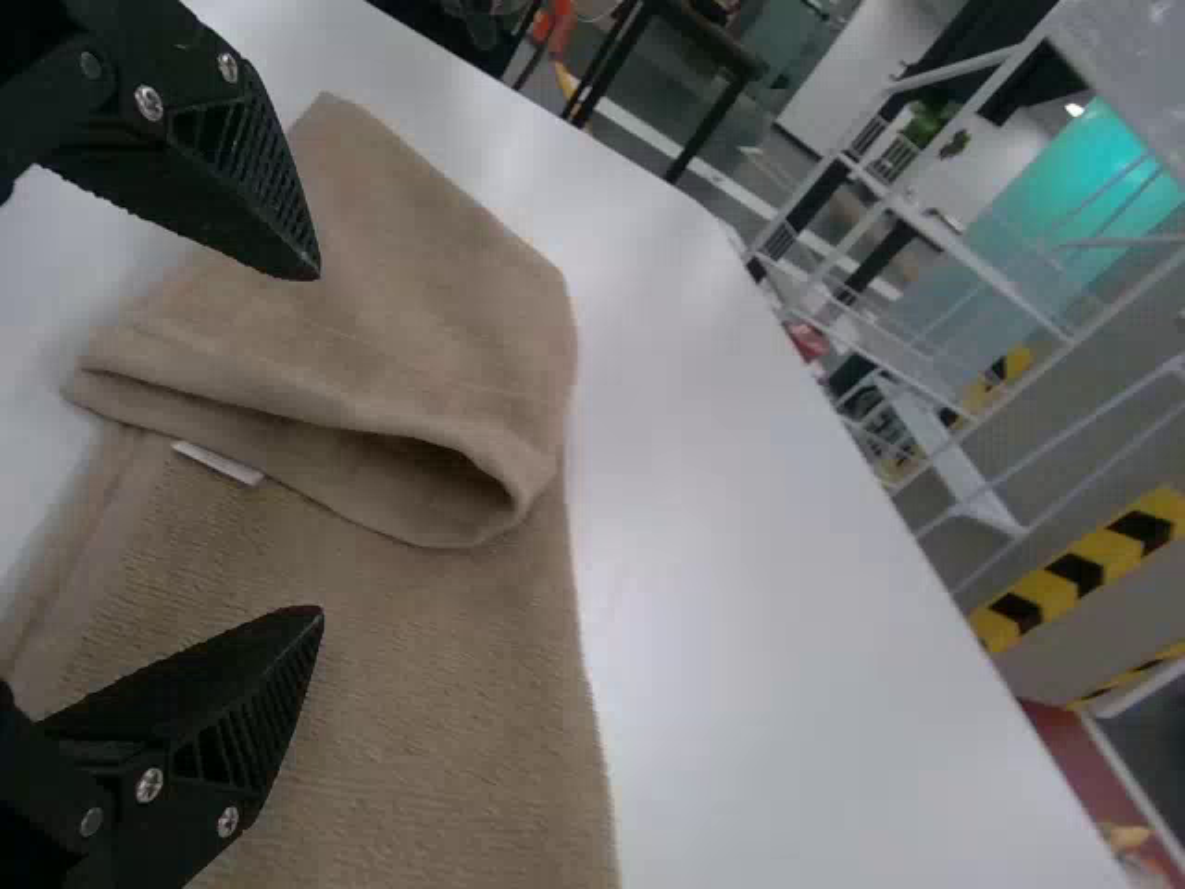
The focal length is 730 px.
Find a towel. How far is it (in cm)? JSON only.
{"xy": [393, 389], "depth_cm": 29.2}
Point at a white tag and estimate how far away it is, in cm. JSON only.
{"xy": [208, 458], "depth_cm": 23.7}
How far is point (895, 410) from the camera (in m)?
2.127
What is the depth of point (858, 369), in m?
2.555
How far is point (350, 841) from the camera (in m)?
0.175
